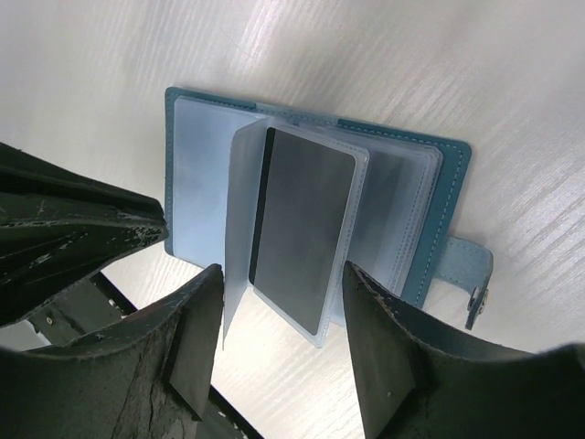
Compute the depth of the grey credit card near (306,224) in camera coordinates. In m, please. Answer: About 0.159 meters.
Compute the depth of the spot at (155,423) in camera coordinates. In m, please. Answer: About 0.072 meters.
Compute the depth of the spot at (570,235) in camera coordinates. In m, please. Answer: About 0.136 meters.
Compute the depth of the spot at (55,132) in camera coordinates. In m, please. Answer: About 0.261 meters.
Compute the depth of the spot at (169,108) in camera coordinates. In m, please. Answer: About 0.198 meters.
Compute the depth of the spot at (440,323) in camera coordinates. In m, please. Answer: About 0.089 meters.
